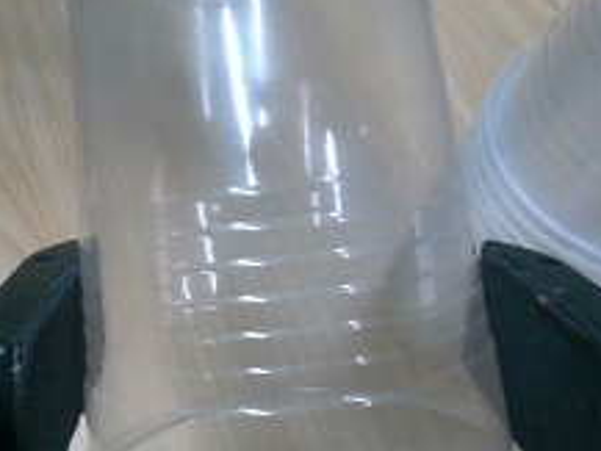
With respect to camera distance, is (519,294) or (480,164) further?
(480,164)

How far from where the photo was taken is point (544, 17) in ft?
1.027

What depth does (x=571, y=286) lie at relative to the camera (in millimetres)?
73

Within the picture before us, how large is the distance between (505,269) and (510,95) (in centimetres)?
8.4

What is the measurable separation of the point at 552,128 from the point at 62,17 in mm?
231

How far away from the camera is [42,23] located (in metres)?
0.273

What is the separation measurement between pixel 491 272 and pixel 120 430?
5.2cm

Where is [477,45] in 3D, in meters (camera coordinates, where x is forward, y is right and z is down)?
(0.298, 0.082, -0.084)

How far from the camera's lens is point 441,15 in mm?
306

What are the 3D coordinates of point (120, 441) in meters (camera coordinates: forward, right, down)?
(0.074, -0.023, 0.028)

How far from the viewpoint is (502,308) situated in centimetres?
7.9

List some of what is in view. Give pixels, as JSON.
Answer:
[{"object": "clear cup", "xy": [278, 267]}]

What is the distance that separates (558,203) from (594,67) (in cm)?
2.8

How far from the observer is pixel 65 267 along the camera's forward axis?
7.1cm

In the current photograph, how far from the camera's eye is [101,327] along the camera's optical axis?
0.257ft

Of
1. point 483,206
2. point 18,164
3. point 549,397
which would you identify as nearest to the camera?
point 549,397

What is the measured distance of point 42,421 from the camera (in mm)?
58

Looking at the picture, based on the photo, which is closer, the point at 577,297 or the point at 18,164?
the point at 577,297
